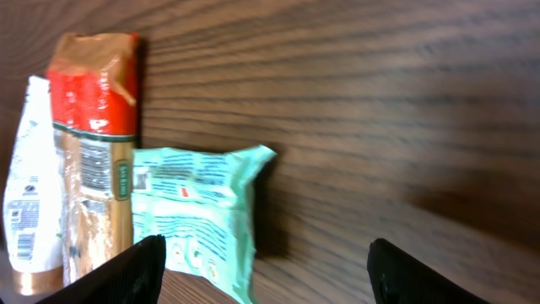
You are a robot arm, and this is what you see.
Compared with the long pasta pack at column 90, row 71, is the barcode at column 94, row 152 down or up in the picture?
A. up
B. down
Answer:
B
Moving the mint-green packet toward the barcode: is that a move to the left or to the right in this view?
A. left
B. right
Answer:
A
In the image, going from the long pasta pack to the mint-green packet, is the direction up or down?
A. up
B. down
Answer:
B
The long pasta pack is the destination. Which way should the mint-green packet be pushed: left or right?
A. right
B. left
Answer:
B
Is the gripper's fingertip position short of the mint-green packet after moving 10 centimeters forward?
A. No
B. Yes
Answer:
A
